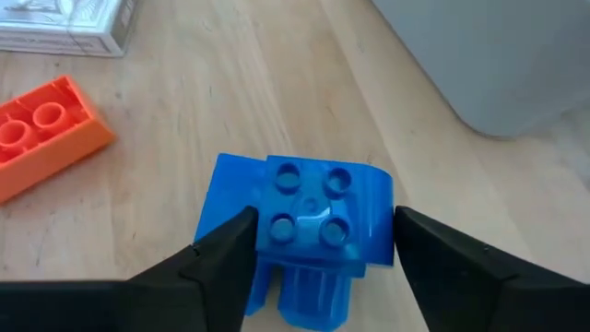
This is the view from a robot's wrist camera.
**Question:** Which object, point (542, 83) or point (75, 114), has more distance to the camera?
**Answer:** point (75, 114)

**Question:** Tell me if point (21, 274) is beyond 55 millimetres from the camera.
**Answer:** yes

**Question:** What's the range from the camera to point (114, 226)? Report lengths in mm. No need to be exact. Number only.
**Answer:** 140

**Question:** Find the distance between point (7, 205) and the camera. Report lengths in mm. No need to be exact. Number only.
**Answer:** 141

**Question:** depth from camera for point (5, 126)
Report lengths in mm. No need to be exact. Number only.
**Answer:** 132

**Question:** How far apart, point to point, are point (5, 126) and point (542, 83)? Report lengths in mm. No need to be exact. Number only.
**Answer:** 229

